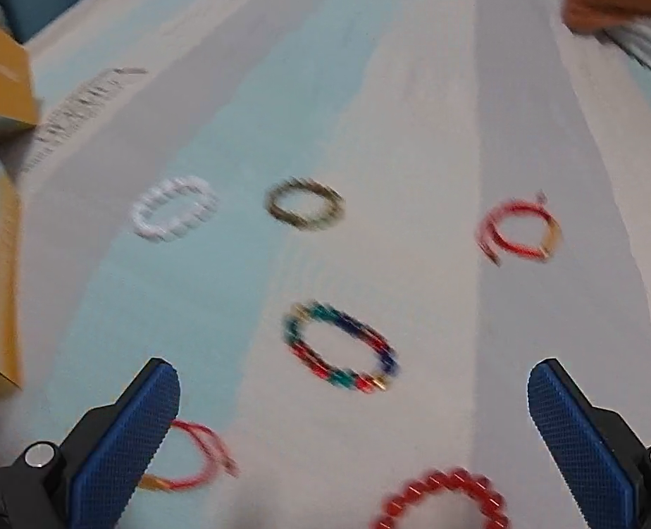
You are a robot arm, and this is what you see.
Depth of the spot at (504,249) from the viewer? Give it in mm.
319
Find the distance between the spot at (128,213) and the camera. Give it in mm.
367
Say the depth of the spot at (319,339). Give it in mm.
282
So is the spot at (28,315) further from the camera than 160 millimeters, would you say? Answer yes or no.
Yes.
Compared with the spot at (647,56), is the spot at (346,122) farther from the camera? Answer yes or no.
No.
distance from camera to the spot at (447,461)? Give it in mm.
228
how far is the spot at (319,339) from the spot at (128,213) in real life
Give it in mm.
217
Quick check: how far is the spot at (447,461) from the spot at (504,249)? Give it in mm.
171
